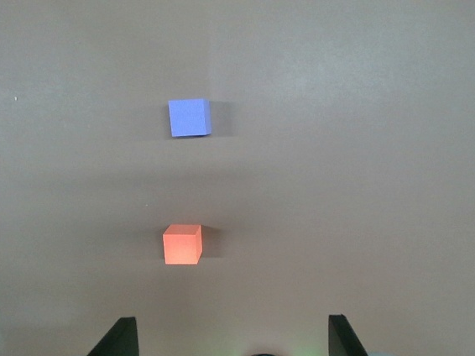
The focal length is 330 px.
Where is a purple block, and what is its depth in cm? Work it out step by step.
Pixel: (190, 117)
Edges: (188, 99), (191, 137)
Size in the image = sqrt((191 - 188)^2 + (137 - 99)^2) = 38 px
True size: about 6.2 cm
Distance = focal length * true size / size in the image = 330 * 6.2 / 38 = 53.8 cm
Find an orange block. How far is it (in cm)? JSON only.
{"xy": [182, 245], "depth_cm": 61.0}
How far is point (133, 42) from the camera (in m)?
0.573
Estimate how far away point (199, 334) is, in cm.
72.9
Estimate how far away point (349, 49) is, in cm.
56.5
